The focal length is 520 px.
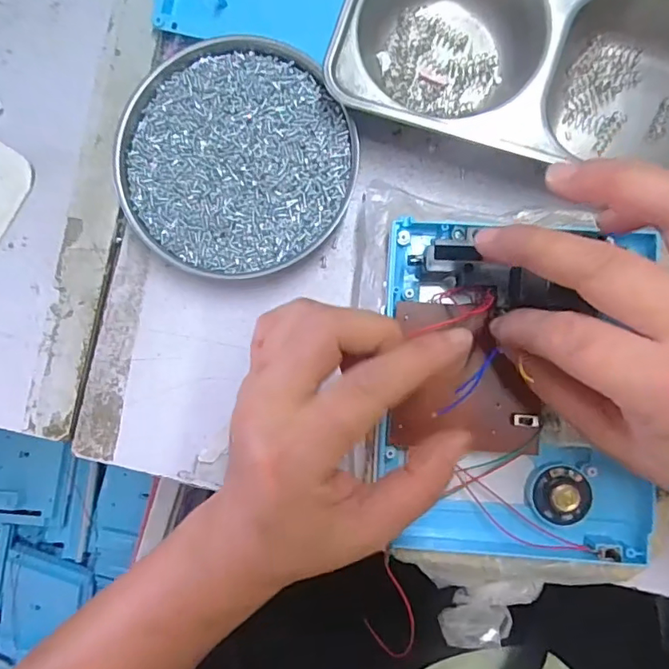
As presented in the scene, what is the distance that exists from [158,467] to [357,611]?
169 millimetres

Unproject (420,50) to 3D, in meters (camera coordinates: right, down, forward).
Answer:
(0.051, -0.168, 0.304)

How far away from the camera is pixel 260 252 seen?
299mm

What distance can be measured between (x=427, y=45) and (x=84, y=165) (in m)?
0.217

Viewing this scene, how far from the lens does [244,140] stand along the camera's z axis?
302mm

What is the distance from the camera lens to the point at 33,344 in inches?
12.19

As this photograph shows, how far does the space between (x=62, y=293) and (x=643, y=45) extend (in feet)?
1.208

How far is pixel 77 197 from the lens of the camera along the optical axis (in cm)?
31.1

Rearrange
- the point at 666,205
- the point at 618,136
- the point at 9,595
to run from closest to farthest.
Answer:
the point at 666,205, the point at 618,136, the point at 9,595

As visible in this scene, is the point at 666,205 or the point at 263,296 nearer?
the point at 666,205

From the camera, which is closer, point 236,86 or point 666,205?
point 666,205

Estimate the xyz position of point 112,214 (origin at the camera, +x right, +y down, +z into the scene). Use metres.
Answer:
(-0.135, -0.073, 0.313)

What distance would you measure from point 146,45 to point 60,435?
24.2 centimetres

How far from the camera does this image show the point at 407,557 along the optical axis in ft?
0.855

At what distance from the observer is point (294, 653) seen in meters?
0.345

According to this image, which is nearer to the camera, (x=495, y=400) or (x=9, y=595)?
(x=495, y=400)

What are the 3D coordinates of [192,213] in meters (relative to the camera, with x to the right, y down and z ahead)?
(-0.083, -0.070, 0.300)

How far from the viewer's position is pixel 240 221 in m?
0.301

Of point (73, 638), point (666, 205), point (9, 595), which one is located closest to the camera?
point (666, 205)

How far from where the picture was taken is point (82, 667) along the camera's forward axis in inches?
9.60

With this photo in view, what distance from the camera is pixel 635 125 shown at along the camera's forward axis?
0.974 feet

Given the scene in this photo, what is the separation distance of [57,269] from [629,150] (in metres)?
0.344

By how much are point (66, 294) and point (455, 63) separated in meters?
0.270
